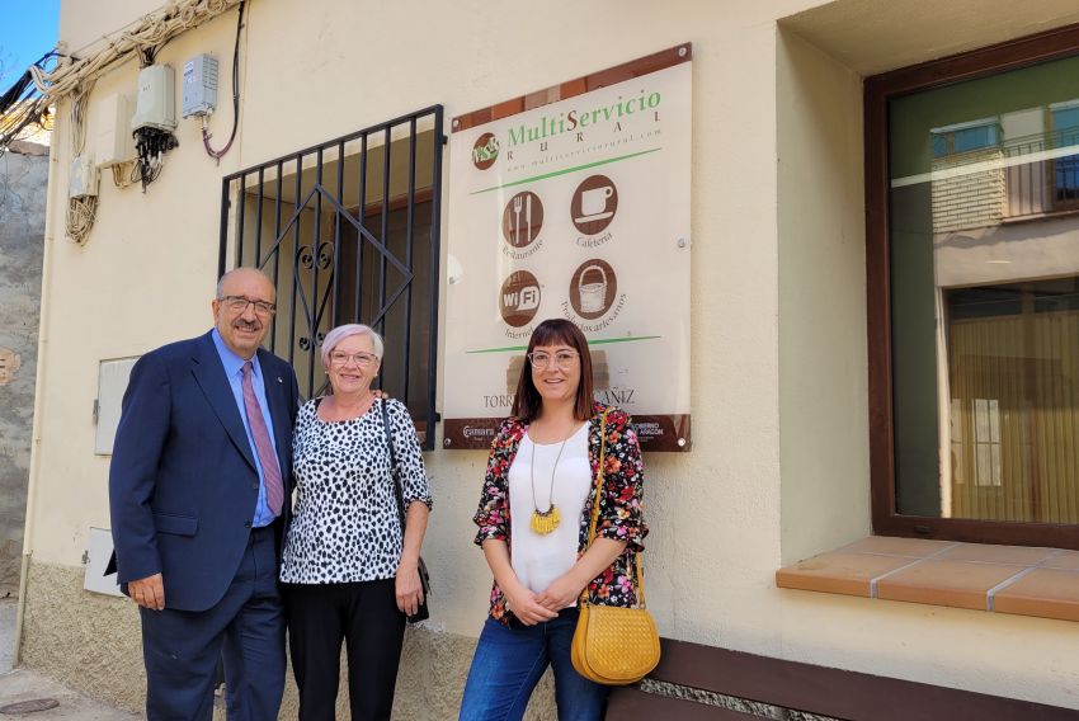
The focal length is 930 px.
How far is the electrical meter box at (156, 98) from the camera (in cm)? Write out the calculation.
Opposite edges: (156, 64), (153, 128)
Real span ≈ 35.8 cm
Apparent span = √((156 - 153)² + (128 - 64)²) = 64 px
Depth = focal length × real span / apparent span = 930 × 35.8 / 64 = 520.2 cm
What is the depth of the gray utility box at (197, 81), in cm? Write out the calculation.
Opposite edges: (201, 54), (199, 116)
Real span ≈ 32.9 cm
Apparent span = √((201 - 199)² + (116 - 54)²) = 62 px
Depth = focal length × real span / apparent span = 930 × 32.9 / 62 = 493.5 cm
